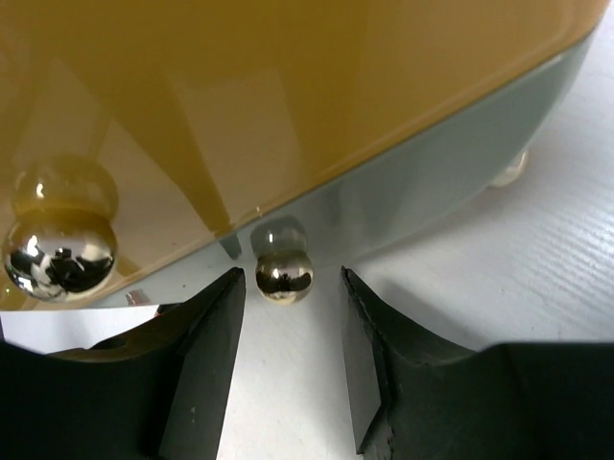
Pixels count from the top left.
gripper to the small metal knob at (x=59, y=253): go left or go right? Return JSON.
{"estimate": "left"}
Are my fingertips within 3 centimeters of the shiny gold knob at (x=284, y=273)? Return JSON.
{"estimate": true}
